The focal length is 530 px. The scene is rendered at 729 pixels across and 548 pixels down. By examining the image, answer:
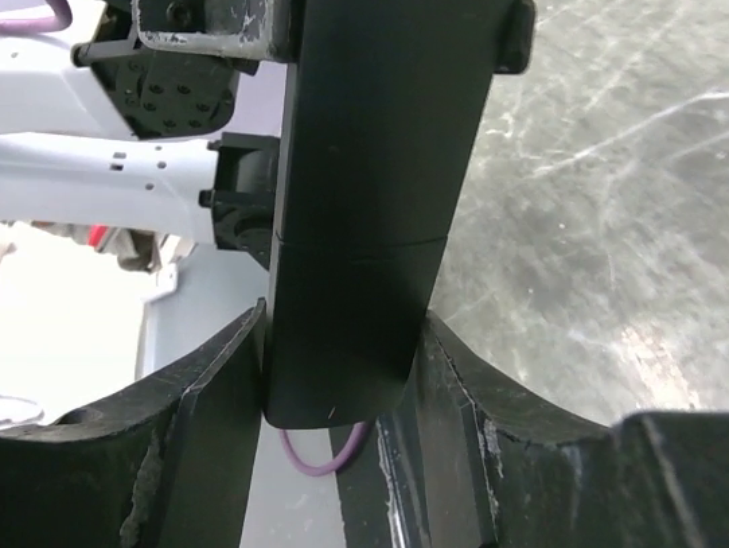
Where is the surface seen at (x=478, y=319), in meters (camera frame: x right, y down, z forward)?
(0.076, 0.030, 0.355)

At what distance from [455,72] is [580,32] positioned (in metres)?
0.325

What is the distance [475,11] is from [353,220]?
4.5 cm

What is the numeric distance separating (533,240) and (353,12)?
0.279 m

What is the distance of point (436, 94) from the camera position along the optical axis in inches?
3.82

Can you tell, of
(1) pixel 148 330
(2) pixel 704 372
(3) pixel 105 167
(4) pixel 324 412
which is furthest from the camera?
(1) pixel 148 330

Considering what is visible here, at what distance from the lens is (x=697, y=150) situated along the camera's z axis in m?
0.276

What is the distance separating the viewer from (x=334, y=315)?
0.402 ft

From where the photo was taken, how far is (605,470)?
0.128 feet

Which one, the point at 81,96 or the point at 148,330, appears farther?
the point at 148,330

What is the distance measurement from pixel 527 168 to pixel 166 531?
0.338m

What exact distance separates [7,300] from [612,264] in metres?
2.583

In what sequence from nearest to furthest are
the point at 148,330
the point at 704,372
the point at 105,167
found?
1. the point at 704,372
2. the point at 105,167
3. the point at 148,330

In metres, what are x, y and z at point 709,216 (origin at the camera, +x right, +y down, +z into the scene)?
(0.172, -0.029, 0.263)

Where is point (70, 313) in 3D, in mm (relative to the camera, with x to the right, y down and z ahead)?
(-1283, 169, 2292)

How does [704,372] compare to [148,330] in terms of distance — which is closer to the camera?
[704,372]

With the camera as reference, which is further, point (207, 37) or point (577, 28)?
point (577, 28)

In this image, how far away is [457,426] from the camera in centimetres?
7.9

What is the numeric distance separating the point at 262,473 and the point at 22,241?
8.125 ft

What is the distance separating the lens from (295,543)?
422mm

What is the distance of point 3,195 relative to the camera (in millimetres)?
350

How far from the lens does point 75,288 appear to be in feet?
7.717

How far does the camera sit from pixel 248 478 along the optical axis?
12.1 cm
